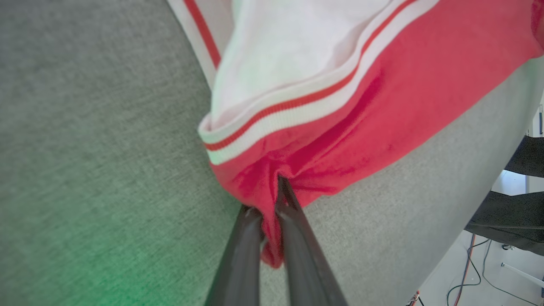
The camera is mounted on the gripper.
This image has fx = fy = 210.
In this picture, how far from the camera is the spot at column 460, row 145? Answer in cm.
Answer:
21.9 centimeters
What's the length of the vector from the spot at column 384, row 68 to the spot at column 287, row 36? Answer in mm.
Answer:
77 millimeters
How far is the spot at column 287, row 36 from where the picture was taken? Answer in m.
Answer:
0.105 meters
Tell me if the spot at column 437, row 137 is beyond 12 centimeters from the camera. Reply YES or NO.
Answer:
YES
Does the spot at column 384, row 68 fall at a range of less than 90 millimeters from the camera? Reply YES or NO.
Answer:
NO
